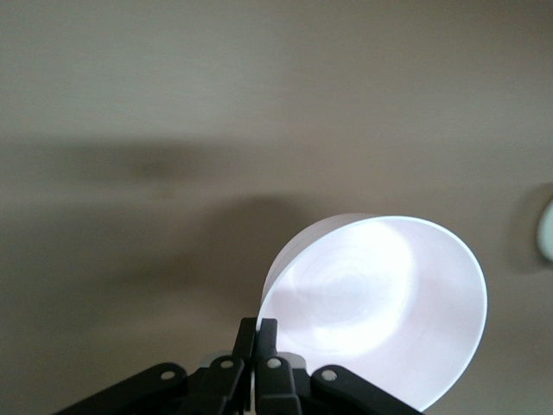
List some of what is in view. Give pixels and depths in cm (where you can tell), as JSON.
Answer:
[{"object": "pink bowl", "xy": [372, 309], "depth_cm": 18.7}, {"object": "white bowl", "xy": [546, 234]}]

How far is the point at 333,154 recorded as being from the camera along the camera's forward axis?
0.971 ft

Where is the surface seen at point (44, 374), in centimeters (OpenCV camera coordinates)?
(-18.9, 13.1, 26.7)

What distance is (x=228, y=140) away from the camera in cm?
26.4

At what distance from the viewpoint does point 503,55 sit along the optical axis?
1.064 feet

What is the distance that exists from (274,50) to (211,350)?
26.5 centimetres

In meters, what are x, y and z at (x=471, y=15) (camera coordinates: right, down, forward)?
(0.176, -0.178, 0.303)

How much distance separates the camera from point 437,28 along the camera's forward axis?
0.970ft

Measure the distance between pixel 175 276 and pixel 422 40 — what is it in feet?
0.973

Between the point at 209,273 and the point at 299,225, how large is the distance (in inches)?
3.53

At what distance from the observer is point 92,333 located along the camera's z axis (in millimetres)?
270

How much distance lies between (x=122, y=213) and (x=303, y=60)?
0.186 meters

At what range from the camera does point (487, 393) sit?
1.530ft

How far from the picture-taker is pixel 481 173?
0.355 meters

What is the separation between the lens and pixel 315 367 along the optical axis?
0.185 m

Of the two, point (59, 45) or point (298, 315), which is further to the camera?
point (59, 45)

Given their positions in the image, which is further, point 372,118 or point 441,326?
point 372,118

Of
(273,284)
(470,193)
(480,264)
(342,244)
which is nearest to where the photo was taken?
(273,284)
